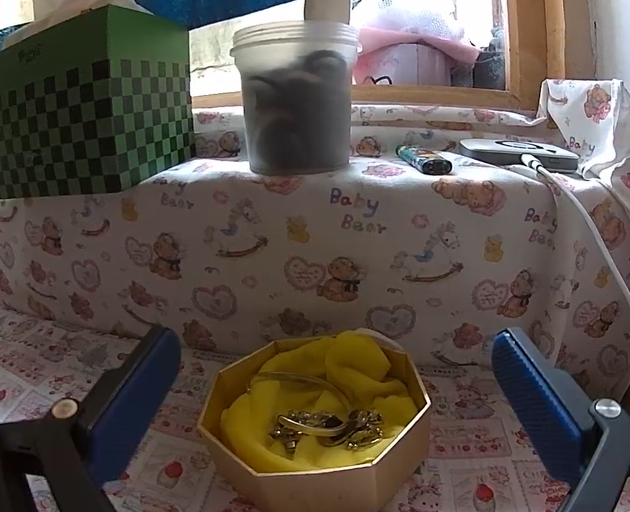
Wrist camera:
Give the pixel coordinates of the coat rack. Not in view
Point to a gold octagonal box, then give the depth in cm. x=341, y=479, 13.9 cm
Work out how far the spot at pixel x=413, y=265 is from the camera's viewpoint. 23.7 cm
Find the depth of the green checkered tissue box. 20.7 cm
How far away from the viewer does the spot at pixel x=316, y=266 sit? 25.4 cm
At what distance from the camera does the lidded plastic jar appear? 22.9 cm
